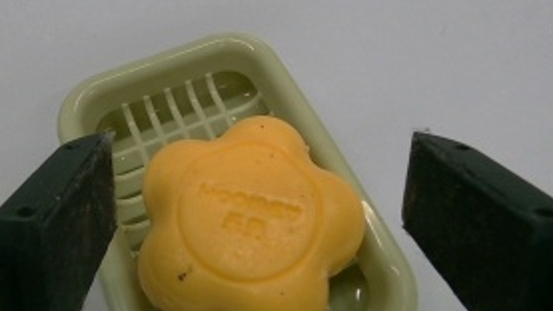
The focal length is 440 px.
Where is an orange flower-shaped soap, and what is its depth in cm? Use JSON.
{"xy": [256, 232], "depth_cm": 11.0}
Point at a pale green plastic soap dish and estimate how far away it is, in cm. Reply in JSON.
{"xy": [170, 98], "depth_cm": 17.0}
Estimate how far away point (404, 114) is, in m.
0.188
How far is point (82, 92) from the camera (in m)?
0.157
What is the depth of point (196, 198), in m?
0.115
